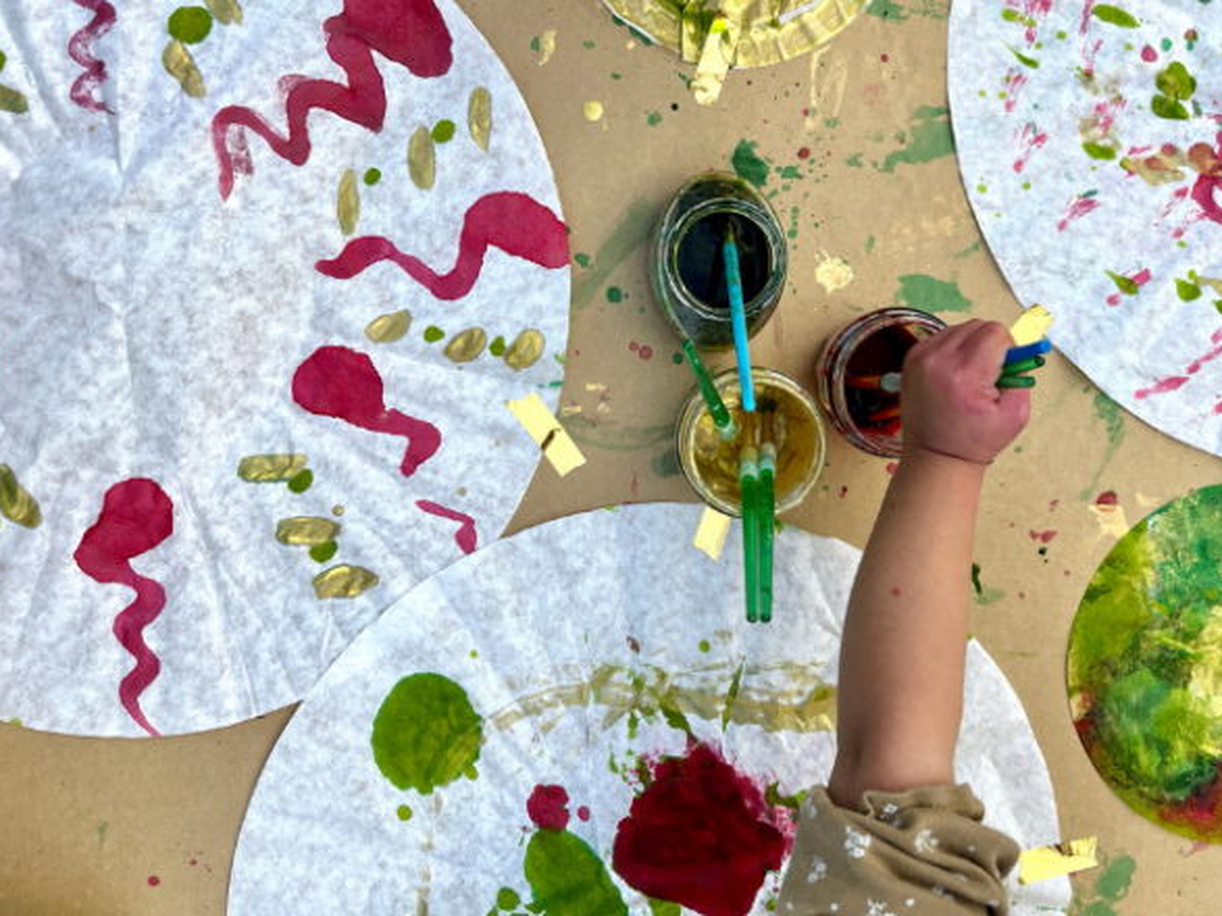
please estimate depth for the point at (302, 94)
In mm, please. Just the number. 552
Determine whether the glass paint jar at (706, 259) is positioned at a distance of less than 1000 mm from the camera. Yes
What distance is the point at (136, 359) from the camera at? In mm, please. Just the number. 542
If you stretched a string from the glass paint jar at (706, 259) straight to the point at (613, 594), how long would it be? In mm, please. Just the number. 151
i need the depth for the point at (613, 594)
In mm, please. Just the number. 558
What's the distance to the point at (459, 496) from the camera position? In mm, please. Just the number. 555
